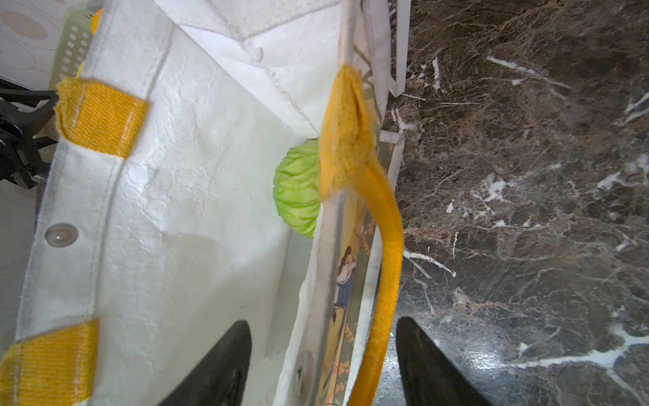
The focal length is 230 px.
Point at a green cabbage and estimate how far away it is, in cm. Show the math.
Location: (296, 195)
Opposite edges: (294, 147), (297, 232)
Apparent size = √((297 − 294)² + (232 − 147)²) = 85 px
True size ≈ 8.1 cm
Depth = focal length × true size ÷ apparent size = 230 × 8.1 ÷ 85 = 21.9 cm
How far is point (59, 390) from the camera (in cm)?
12.7
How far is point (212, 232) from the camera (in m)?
0.228
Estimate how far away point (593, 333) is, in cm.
20.6
